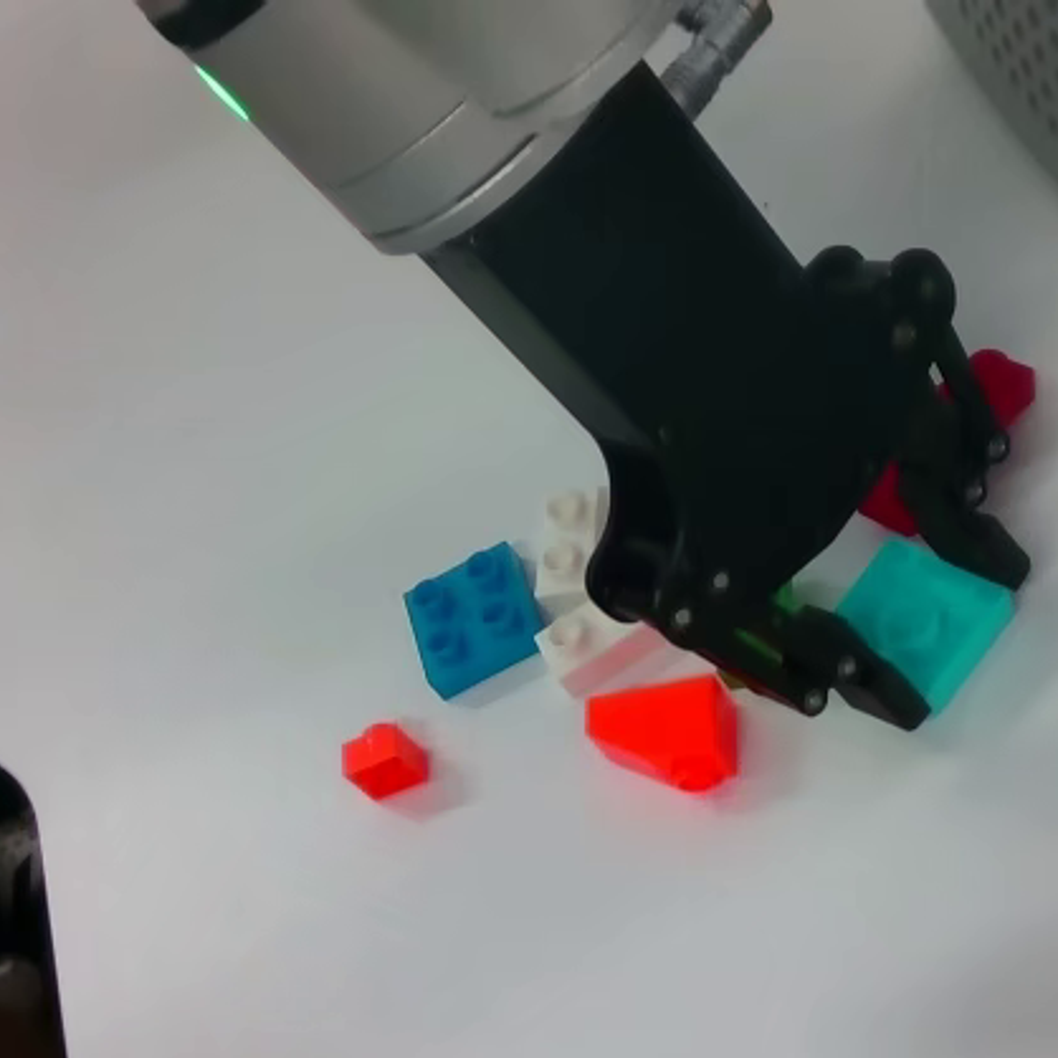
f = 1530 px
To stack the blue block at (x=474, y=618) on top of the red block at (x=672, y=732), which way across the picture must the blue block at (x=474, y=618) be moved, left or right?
right
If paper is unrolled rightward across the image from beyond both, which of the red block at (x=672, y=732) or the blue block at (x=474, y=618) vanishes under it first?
the blue block
